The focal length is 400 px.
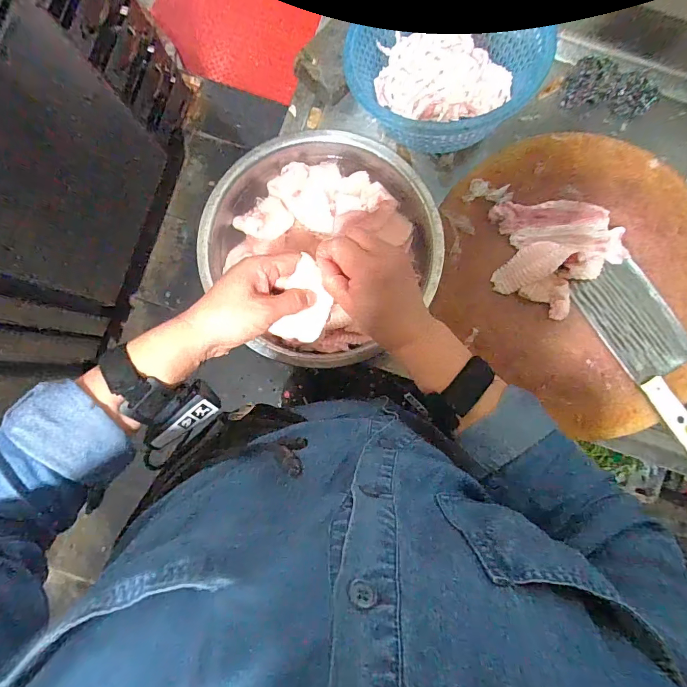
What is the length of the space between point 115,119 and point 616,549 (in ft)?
4.05

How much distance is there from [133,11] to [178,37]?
2.205ft

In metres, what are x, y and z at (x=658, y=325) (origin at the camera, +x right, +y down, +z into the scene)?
(0.419, -0.024, 0.534)

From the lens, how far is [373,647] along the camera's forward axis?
14.3 cm

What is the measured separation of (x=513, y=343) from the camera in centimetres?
53.8

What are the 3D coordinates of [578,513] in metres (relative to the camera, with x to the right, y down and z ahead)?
(0.167, 0.121, 0.285)

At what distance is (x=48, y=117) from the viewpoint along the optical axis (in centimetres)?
81.9

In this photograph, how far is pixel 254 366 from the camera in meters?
1.34

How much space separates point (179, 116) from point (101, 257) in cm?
61.3

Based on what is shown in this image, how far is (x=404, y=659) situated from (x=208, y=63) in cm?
204.3

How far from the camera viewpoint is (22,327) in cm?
89.3

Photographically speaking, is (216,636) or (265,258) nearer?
(216,636)

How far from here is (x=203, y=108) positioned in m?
1.41

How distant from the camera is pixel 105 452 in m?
0.31

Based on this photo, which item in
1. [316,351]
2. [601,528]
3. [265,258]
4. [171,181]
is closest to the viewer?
[601,528]

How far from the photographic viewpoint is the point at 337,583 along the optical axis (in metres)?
0.16

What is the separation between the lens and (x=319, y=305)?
0.39 meters

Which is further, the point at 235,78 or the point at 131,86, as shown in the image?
the point at 235,78

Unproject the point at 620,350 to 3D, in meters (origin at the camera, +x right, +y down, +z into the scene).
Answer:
(0.371, 0.010, 0.536)

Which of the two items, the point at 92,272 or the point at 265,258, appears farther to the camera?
the point at 92,272

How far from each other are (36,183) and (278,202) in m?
0.66

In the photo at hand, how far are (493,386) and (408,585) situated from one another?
211mm

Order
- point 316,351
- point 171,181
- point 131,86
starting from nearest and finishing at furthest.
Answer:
point 316,351
point 131,86
point 171,181
